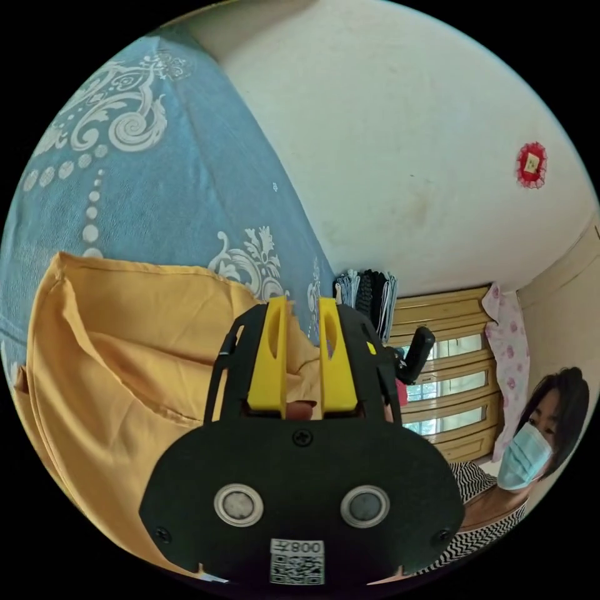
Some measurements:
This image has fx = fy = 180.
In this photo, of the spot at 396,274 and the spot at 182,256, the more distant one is the spot at 396,274.
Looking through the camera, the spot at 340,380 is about 6.9 cm away.
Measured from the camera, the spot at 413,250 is 90.7 cm away.
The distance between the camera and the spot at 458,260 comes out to 96.3 cm.
